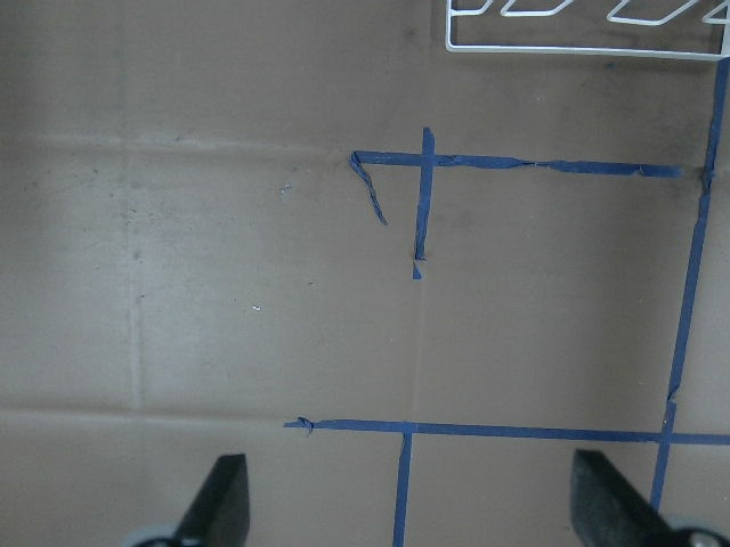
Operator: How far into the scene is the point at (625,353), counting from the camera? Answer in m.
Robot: Its depth is about 0.478 m.
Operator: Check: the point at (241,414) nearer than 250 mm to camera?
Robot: nope
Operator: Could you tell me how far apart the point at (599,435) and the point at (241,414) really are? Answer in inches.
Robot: About 13.0 in, straight-line.
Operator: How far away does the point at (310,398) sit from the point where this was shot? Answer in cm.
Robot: It's roughly 48.3 cm from the lens.
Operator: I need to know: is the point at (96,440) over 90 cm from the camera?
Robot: nope
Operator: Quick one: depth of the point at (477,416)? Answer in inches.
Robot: I'd estimate 19.2 in.
